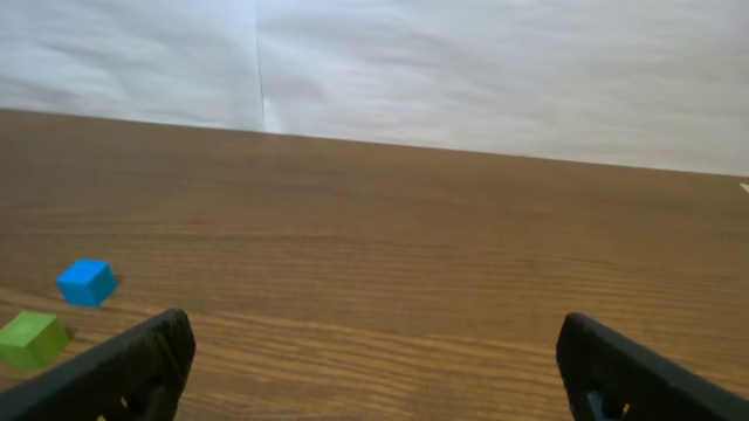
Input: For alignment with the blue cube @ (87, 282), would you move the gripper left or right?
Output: Left!
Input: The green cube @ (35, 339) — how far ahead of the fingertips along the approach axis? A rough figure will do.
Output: Something like 11cm.
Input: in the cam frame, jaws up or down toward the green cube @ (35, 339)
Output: It's down.
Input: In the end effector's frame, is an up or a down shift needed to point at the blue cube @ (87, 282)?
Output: Go down.
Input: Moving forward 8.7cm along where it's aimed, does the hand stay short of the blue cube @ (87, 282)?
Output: Yes
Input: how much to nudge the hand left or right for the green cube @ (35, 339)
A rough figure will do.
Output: Just about 23cm to the left.
